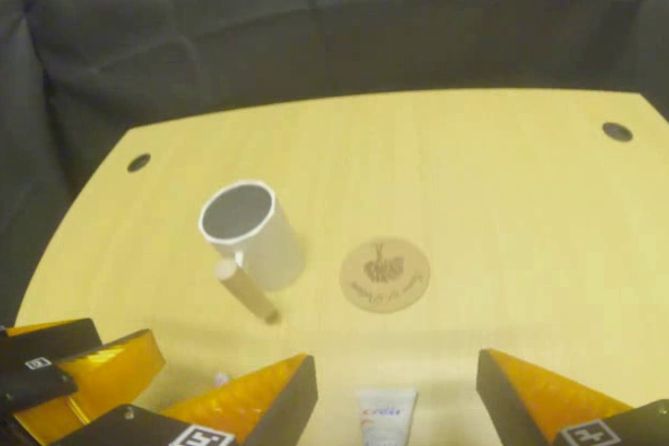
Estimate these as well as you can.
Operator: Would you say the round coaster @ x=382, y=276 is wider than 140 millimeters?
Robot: No
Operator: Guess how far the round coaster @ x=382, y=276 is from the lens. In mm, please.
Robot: 352
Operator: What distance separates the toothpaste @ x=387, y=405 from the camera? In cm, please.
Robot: 25.5
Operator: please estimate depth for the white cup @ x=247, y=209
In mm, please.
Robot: 332
